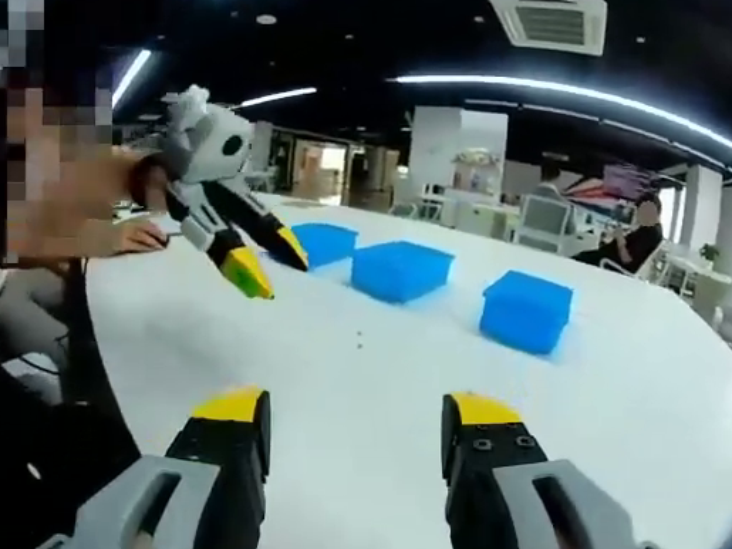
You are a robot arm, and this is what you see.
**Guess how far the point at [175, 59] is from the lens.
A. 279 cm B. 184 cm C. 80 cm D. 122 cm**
A. 279 cm

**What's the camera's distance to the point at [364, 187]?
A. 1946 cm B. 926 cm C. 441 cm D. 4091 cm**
C. 441 cm

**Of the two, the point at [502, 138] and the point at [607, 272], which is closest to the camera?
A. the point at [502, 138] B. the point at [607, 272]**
B. the point at [607, 272]

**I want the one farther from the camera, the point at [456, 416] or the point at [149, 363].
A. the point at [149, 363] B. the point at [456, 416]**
A. the point at [149, 363]

